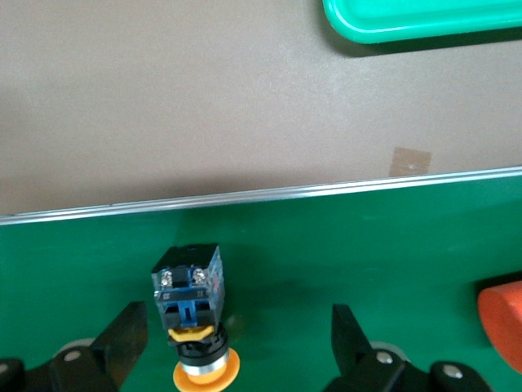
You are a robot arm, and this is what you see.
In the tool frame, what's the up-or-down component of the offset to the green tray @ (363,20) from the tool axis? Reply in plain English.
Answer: On the wrist cam picture, the green tray @ (363,20) is away from where the fingers aim, vertically, by 6.8 in up.
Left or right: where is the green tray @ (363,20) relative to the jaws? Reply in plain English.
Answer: From the hand's current position, the green tray @ (363,20) is to the right.
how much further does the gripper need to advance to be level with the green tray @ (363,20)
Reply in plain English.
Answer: Measured along the approach axis, the fingertips are short of the green tray @ (363,20) by 2.7 in.
